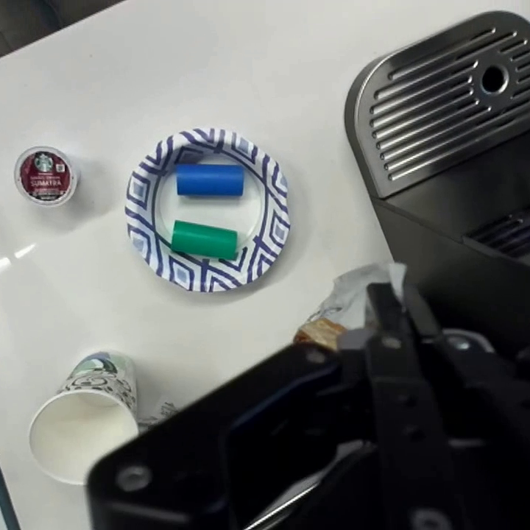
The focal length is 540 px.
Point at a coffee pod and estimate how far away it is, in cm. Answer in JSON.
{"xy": [45, 177], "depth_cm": 45.3}
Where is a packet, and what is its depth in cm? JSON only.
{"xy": [350, 297], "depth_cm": 17.2}
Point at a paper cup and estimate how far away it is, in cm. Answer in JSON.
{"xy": [87, 427], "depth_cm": 51.8}
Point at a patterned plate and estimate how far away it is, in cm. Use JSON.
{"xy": [142, 235], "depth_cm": 49.1}
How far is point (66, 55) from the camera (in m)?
0.47
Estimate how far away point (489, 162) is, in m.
0.49
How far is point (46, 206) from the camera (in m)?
0.50
